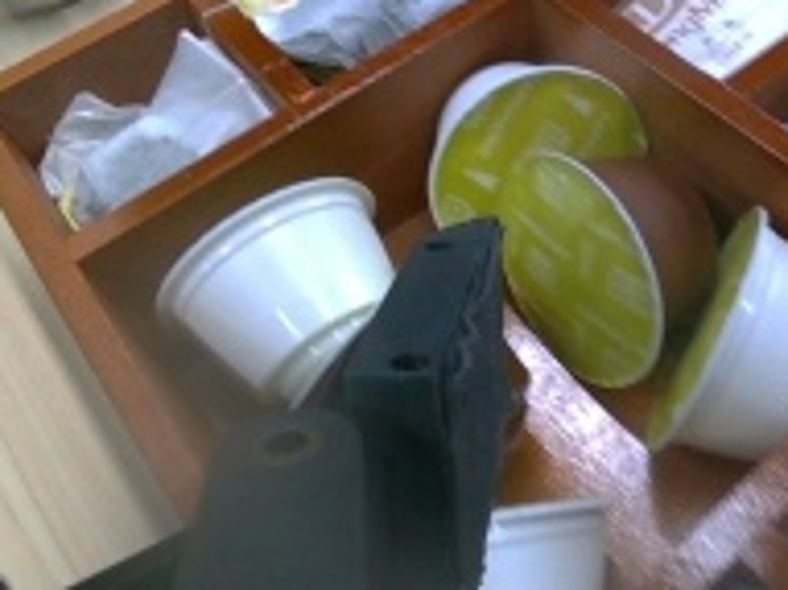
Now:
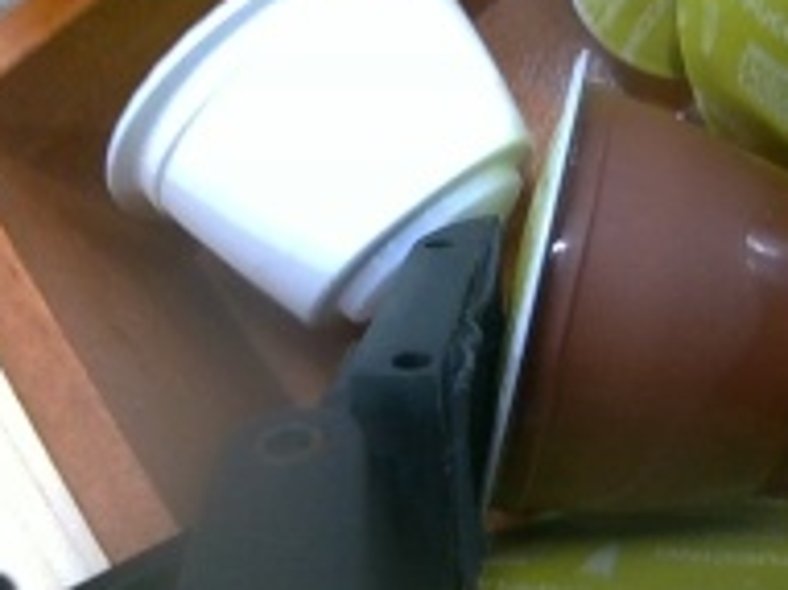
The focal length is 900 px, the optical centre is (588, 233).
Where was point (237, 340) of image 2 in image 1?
[208, 423]
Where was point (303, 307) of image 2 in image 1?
[257, 386]
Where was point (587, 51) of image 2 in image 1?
hidden
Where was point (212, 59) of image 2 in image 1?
[234, 236]
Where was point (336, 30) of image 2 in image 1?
[302, 226]
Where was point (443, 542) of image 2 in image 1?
on the gripper
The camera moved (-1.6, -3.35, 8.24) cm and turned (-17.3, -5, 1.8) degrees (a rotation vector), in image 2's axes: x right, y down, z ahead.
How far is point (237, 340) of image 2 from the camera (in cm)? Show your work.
Match in image 1: (208, 423)
Lens distortion: small
Without the rotation = (208, 423) rotated by (17.3, 5, -1.8) degrees = (306, 157)
Parallax in y = 157 - 340 = -183 px
Pixels from centre = 157 - 233 = -76 px
Depth = (focal length * move down - pixels from centre * move ahead) / parallax = (900 * (-3.35) - (-76) * 8.24) / (-183) = (-3015 - (-626.24)) / (-183) = -2388.76 / (-183) = 13.1 cm
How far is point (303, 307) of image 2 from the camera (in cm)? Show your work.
Match in image 1: (257, 386)
Lens distortion: small
Without the rotation = (257, 386) rotated by (17.3, 5, -1.8) degrees = (346, 120)
Parallax in y = 120 - 307 = -187 px
Pixels from centre = 120 - 233 = -113 px
Depth = (focal length * move down - pixels from centre * move ahead) / parallax = (900 * (-3.35) - (-113) * 8.24) / (-187) = (-3015 - (-931.12)) / (-187) = -2083.88 / (-187) = 11.1 cm
